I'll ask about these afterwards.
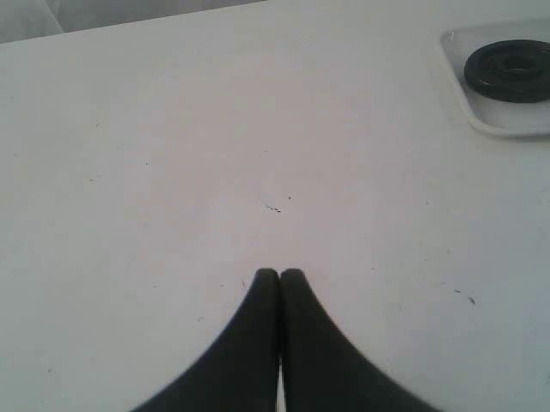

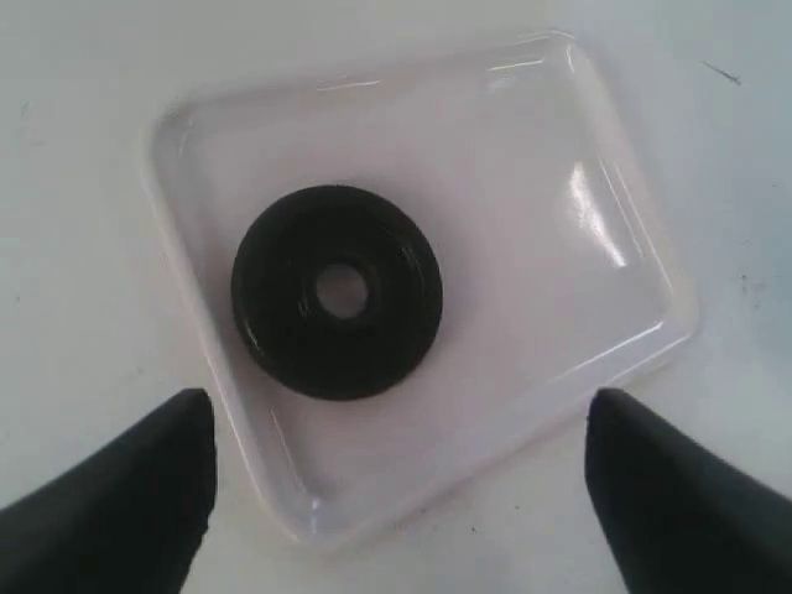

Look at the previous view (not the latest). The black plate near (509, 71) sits 0.374 m from the gripper's fingertips.
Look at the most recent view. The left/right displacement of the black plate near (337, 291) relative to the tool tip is 0.028 m to the left.
